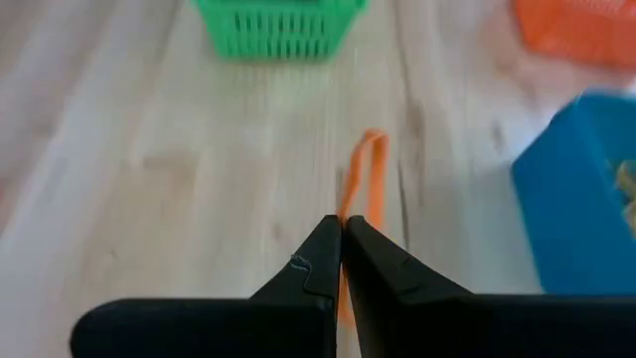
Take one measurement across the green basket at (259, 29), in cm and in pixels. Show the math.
Physical size ~ 9.3 cm
Opposite edges: (208, 29), (347, 29)
Size in pixels = 347 - 208 = 139 px
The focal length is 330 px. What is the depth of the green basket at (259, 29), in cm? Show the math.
Distance from the camera = focal length * physical size / size in pixels = 330 * 9.3 / 139 = 22.1 cm
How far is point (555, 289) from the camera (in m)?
0.190
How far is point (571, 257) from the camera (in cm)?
17.9
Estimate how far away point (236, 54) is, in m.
0.236
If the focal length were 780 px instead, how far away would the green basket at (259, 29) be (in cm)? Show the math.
Distance from the camera = focal length * physical size / size in pixels = 780 * 9.3 / 139 = 52.2 cm
